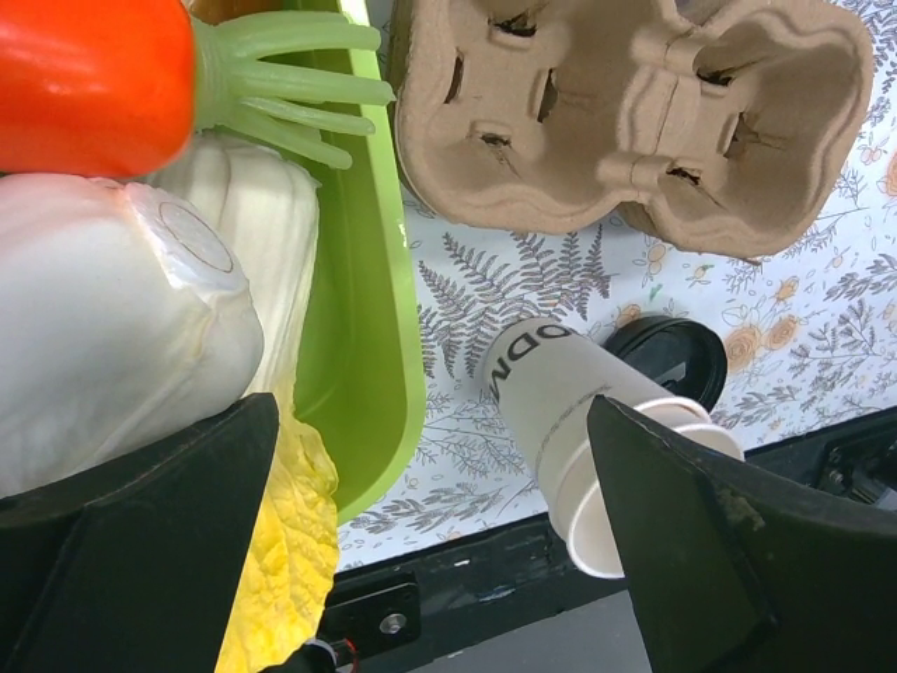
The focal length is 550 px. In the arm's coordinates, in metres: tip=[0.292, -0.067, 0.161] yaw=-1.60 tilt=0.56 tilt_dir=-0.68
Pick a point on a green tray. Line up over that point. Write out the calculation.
Green tray: pixel (359, 379)
Going straight down, the gripper lands at: (342, 275)
Error right in the image ~ 0.004 m
Error up in the image ~ -0.052 m
Image right, in the arm's axes = (cos(yaw), sin(yaw)) = (cos(-1.60), sin(-1.60)) = (-0.029, -1.000)
Image up, in the arm's axes = (-sin(yaw), cos(yaw)) = (1.000, -0.029)
Move = error right * image right + error up * image up = 0.004 * (-0.029, -1.000) + (-0.052) * (1.000, -0.029) = (-0.052, -0.002) m
Target = tip + move = (0.292, -0.067) + (-0.052, -0.002) = (0.240, -0.069) m
Distance to move = sqrt((-0.052)**2 + (-0.002)**2) = 0.052 m
Lined up before moving (within 0.02 m)? 0.052 >= 0.02, so no
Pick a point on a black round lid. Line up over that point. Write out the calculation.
Black round lid: pixel (677, 351)
Going straight down, the gripper lands at: (342, 275)
Error right in the image ~ 0.218 m
Error up in the image ~ -0.079 m
Image right, in the arm's axes = (cos(yaw), sin(yaw)) = (cos(-1.60), sin(-1.60)) = (-0.029, -1.000)
Image up, in the arm's axes = (-sin(yaw), cos(yaw)) = (1.000, -0.029)
Move = error right * image right + error up * image up = 0.218 * (-0.029, -1.000) + (-0.079) * (1.000, -0.029) = (-0.085, -0.216) m
Target = tip + move = (0.292, -0.067) + (-0.085, -0.216) = (0.207, -0.283) m
Distance to move = sqrt((-0.085)**2 + (-0.216)**2) = 0.232 m
Lined up before moving (within 0.02 m)? 0.232 >= 0.02, so no
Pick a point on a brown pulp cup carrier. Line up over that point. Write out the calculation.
Brown pulp cup carrier: pixel (665, 115)
Going straight down, the gripper lands at: (342, 275)
Error right in the image ~ 0.124 m
Error up in the image ~ 0.070 m
Image right, in the arm's axes = (cos(yaw), sin(yaw)) = (cos(-1.60), sin(-1.60)) = (-0.029, -1.000)
Image up, in the arm's axes = (-sin(yaw), cos(yaw)) = (1.000, -0.029)
Move = error right * image right + error up * image up = 0.124 * (-0.029, -1.000) + 0.070 * (1.000, -0.029) = (0.066, -0.126) m
Target = tip + move = (0.292, -0.067) + (0.066, -0.126) = (0.358, -0.193) m
Distance to move = sqrt(0.066**2 + (-0.126)**2) = 0.142 m
Lined up before moving (within 0.02 m)? 0.142 >= 0.02, so no
